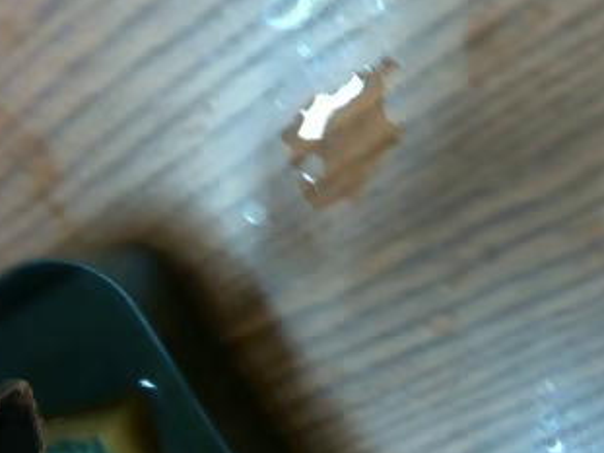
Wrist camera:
Comparing point (597, 133) with point (469, 442), the object at greater depth is point (469, 442).
Comparing point (243, 376) with point (393, 51), the object at greater depth is point (243, 376).
Comparing point (12, 337) with point (364, 35), the object at greater depth is point (12, 337).
The depth at point (395, 282) is 19 cm.
The 3D distance between point (393, 51) and point (597, 133) comes to 6 cm.
Straight-line distance, point (364, 35) to point (395, 282): 7 cm.
Measured point to point, point (243, 376) and point (469, 442) are 8 cm apart.
